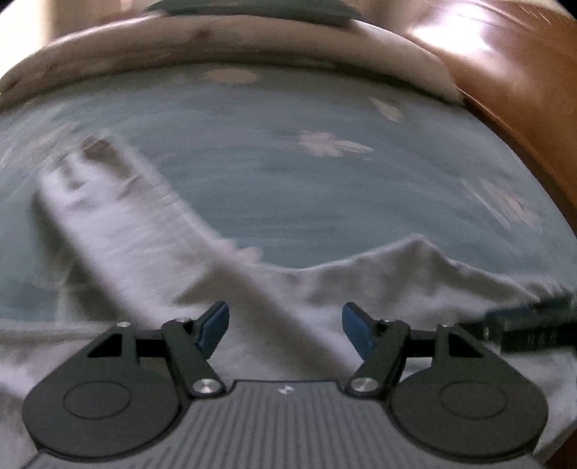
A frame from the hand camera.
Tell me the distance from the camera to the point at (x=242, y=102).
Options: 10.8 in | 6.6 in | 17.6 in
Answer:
17.6 in
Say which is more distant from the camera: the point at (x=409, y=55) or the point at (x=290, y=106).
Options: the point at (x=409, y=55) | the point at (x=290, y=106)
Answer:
the point at (x=409, y=55)
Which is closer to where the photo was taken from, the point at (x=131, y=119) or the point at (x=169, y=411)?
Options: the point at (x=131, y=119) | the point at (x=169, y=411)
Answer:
the point at (x=169, y=411)
